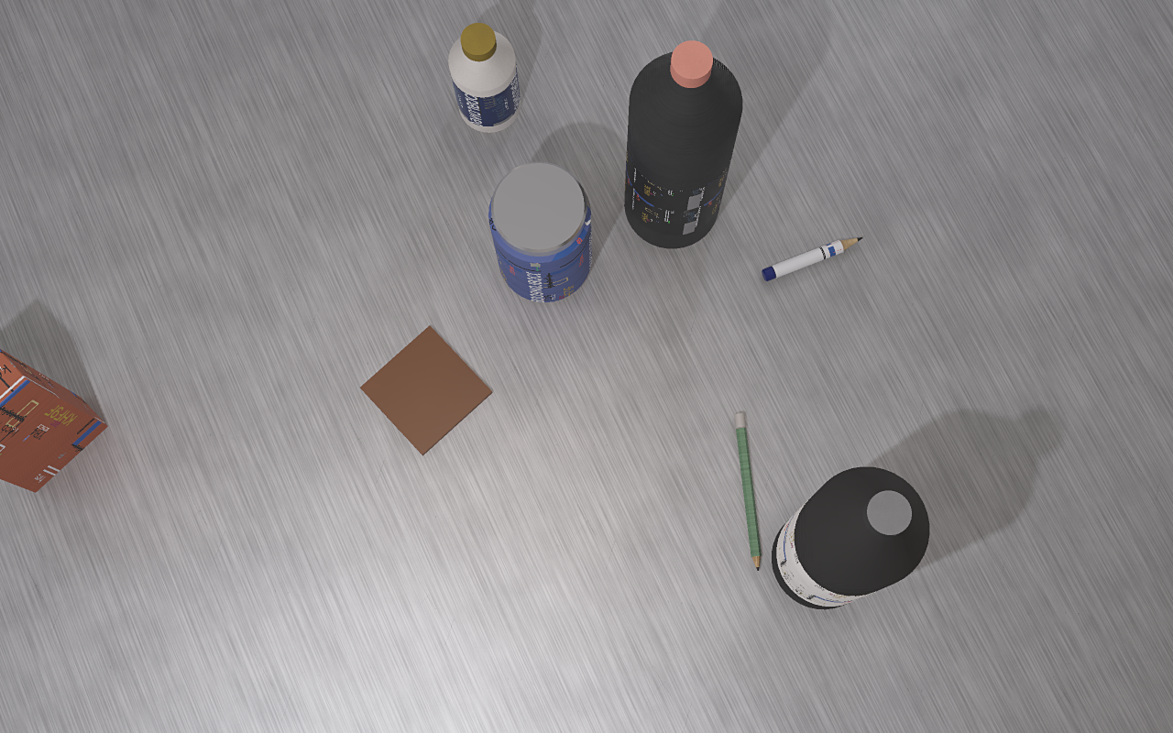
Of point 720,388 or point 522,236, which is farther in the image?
point 720,388

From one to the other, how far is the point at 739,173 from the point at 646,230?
4.50 inches

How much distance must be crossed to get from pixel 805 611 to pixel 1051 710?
22.4cm

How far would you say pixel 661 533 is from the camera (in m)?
1.301

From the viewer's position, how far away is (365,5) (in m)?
1.418

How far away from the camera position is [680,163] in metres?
1.148

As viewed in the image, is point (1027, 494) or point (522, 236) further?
point (1027, 494)

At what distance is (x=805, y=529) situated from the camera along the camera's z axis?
107.8 centimetres

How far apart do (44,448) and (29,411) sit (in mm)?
82

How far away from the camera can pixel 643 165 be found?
3.897 ft

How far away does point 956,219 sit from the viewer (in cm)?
136.4

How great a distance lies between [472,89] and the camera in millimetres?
1294

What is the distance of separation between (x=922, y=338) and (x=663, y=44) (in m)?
0.370

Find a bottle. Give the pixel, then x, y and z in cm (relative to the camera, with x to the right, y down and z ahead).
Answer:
(851, 539), at (18.4, 12.0, 102.7)

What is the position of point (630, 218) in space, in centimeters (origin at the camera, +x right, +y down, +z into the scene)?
(4.0, -13.5, 134.6)

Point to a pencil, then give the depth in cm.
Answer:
(748,488), 130.0 cm

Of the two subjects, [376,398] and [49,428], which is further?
[376,398]

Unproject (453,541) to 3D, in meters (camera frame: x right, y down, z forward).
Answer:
(-0.117, 0.153, 1.301)

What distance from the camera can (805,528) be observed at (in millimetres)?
1078
